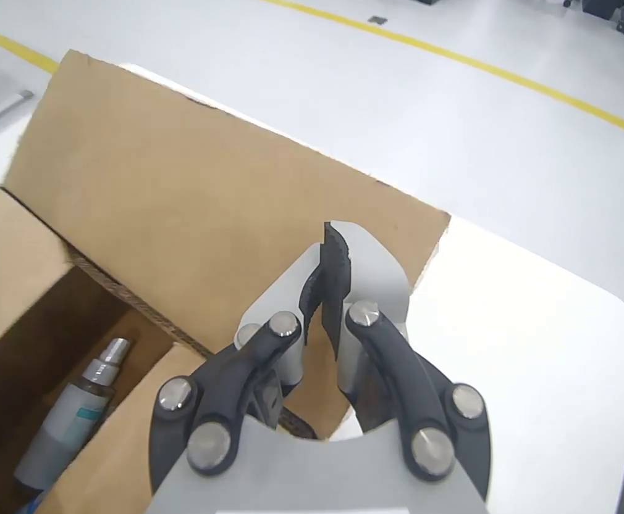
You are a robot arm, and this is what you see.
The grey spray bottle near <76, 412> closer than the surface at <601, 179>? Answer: Yes.
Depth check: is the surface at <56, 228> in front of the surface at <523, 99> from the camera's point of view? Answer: Yes.
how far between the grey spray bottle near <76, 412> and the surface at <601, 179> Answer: Approximately 73.4 in.
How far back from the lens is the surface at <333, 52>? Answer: Approximately 65.9 in.
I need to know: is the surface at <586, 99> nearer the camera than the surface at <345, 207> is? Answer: No.
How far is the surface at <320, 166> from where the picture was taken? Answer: Approximately 6.4 in.
